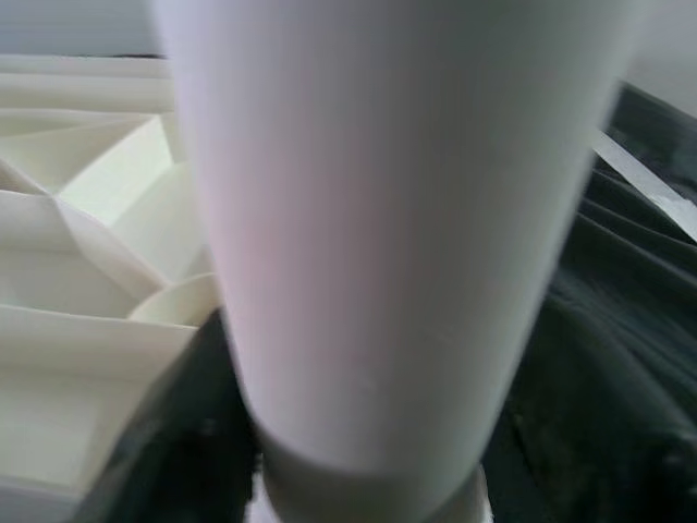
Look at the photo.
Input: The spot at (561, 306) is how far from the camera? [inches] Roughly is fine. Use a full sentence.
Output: The distance between the lens and the spot at (561, 306) is 3 inches.
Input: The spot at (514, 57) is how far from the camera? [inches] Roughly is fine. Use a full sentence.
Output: The distance between the lens and the spot at (514, 57) is 2 inches.
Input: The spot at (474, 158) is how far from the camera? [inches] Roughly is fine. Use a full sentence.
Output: The distance between the lens and the spot at (474, 158) is 2 inches.
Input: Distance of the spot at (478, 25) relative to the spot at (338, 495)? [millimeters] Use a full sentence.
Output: The Euclidean distance from the spot at (338, 495) to the spot at (478, 25) measures 59 millimeters.
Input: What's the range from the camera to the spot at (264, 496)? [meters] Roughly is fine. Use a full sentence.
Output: The distance between the lens and the spot at (264, 496) is 0.06 meters.
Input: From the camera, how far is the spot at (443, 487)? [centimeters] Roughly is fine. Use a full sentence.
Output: Measured from the camera, the spot at (443, 487) is 6 centimeters away.
